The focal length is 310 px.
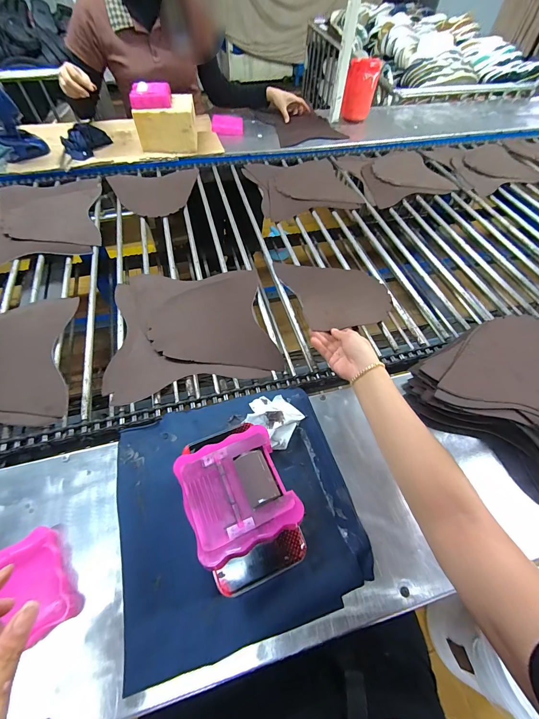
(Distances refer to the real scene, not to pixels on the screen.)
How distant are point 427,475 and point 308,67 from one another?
8.306 feet

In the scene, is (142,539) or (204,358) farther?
(204,358)

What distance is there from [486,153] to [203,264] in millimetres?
1181

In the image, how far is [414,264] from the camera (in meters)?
0.750

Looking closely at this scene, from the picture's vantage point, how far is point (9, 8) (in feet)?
4.444

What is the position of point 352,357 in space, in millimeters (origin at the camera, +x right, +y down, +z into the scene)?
(132, -3, 491)

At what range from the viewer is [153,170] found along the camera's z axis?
3.138 ft

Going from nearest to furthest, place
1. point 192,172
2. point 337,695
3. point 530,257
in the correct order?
point 337,695 < point 530,257 < point 192,172

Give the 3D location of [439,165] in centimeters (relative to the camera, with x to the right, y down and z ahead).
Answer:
(56.4, -64.3, 102.8)

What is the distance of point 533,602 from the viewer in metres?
0.235

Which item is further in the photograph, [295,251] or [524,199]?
[524,199]

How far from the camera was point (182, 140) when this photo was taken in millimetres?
942

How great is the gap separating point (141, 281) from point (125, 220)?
0.840ft

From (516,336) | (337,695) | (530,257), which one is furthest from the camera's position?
(530,257)

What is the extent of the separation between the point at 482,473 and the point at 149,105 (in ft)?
4.586

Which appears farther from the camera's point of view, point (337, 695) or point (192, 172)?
point (192, 172)

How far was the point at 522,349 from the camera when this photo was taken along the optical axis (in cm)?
52.7

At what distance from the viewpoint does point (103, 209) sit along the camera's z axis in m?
0.822

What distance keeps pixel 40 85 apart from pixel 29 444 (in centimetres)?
150.6

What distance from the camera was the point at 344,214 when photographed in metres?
0.880

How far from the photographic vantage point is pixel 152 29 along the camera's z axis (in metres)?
0.955

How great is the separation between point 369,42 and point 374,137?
0.832 metres

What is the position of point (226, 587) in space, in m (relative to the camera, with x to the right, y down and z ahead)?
(-0.041, 0.220, 0.300)
